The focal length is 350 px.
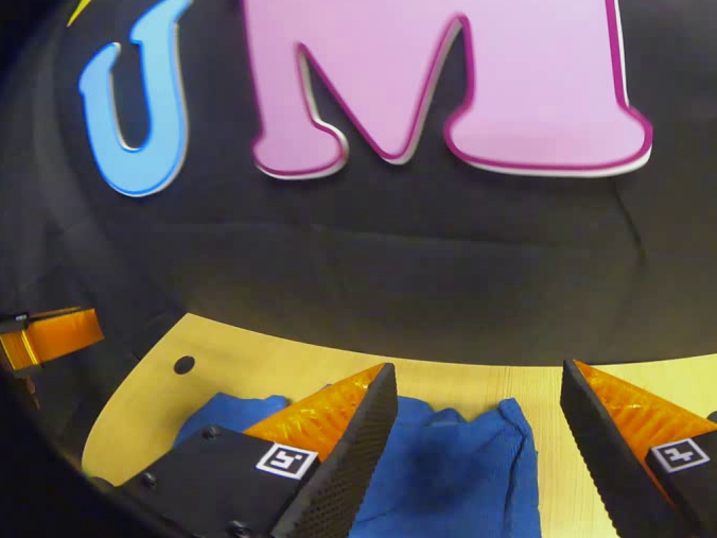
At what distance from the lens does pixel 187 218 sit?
48.2cm

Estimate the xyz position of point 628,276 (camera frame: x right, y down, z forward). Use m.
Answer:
(0.265, 0.015, 0.262)

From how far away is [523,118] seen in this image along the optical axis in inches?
8.23

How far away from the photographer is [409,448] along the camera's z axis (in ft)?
1.159

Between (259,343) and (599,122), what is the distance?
63.9 cm

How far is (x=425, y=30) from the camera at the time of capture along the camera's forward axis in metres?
0.193

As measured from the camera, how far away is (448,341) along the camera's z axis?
43.4 centimetres

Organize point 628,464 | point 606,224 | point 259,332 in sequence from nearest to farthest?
point 628,464
point 606,224
point 259,332

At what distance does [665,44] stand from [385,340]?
0.509 metres

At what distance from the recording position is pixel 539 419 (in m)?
0.335

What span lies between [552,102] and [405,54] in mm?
122

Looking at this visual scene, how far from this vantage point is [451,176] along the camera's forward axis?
0.894 feet

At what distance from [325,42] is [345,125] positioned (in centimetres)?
9.0

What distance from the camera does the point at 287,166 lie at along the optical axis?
1.111ft

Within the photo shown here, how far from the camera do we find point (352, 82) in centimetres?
24.7

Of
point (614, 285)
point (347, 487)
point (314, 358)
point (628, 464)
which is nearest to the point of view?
point (628, 464)

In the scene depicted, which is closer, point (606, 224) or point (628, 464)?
point (628, 464)

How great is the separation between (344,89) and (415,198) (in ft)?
0.430

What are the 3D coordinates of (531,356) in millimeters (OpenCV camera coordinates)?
(222, 139, 400)

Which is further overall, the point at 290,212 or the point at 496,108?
the point at 290,212

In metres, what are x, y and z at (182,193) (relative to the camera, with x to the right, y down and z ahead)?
(-0.274, -0.113, 0.453)

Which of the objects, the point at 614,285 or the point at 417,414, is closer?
the point at 614,285

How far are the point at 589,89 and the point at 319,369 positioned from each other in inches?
21.12
